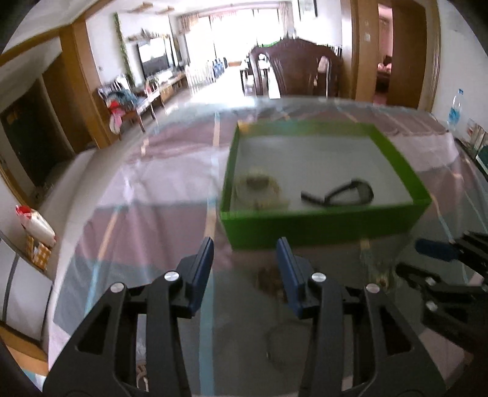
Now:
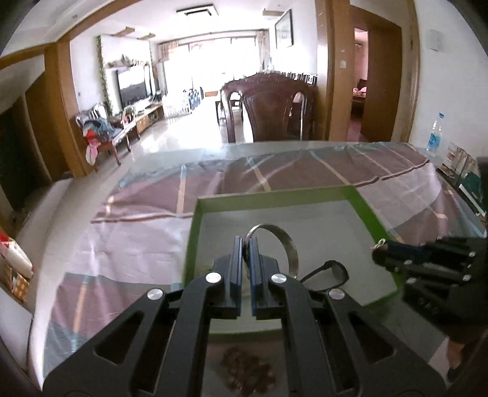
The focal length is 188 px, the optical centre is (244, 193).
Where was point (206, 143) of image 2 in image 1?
hidden
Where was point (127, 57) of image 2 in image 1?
[147, 30]
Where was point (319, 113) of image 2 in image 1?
[344, 83]
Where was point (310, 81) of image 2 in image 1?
[335, 52]
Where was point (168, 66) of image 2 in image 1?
[189, 37]
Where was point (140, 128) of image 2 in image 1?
[164, 97]
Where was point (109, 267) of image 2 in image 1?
[144, 194]
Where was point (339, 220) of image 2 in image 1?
[363, 156]
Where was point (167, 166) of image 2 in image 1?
[201, 115]
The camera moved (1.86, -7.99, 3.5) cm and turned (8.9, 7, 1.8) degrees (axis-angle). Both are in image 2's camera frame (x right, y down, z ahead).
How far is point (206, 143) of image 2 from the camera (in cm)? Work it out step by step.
In image 1: hidden, so can't triangulate
Estimated depth ≈ 266.4 cm
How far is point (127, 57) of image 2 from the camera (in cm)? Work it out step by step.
In image 1: (147, 30)
Lens distortion: too large to triangulate
Estimated depth ≈ 283.4 cm
